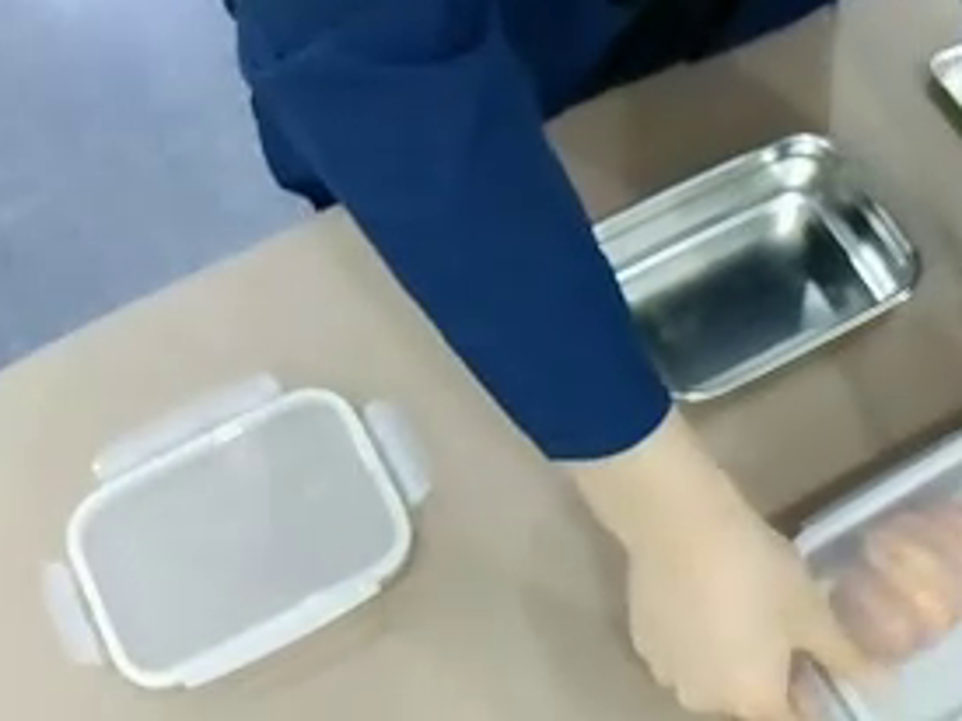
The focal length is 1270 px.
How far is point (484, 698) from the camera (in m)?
0.690
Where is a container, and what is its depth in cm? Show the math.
Pixel: (243, 523)
Edges: (53, 619), (409, 440)
Apparent span = √((409 − 53)² + (619 − 440)²) = 398 px
Real span ≈ 23.4 cm
Depth = focal length × real span / apparent span = 1270 × 23.4 / 398 = 74.7 cm
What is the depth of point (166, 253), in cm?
179.5
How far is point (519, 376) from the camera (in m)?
0.576
